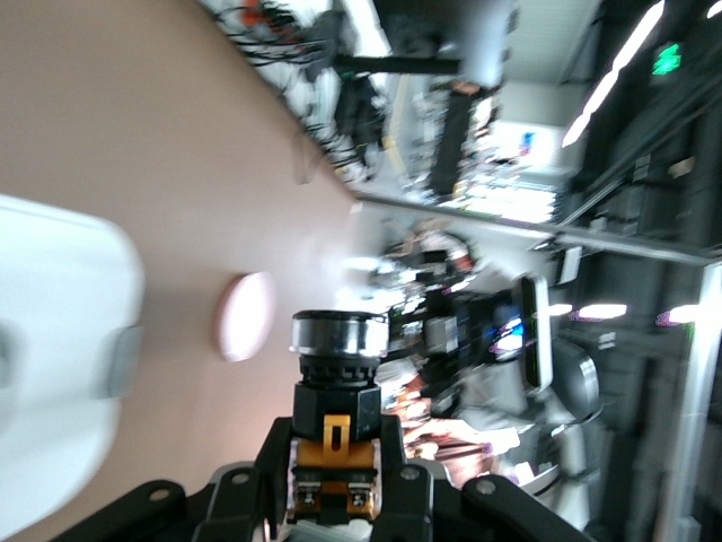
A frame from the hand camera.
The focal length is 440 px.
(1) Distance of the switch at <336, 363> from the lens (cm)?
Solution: 14.3 cm
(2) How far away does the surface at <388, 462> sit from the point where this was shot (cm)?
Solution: 12.7 cm
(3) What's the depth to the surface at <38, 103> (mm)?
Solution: 417 mm
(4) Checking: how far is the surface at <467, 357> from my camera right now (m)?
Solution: 0.385 m
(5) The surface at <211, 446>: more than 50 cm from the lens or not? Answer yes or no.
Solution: Yes
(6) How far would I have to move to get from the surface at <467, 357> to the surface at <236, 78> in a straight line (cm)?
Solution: 60.7 cm
